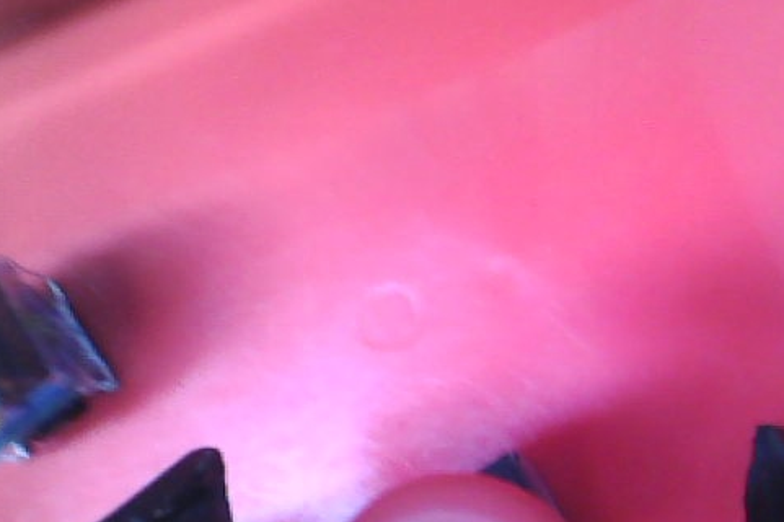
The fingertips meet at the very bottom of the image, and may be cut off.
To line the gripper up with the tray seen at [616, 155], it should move 0.03m right and 0.03m up.
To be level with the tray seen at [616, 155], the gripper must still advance 0.08m.
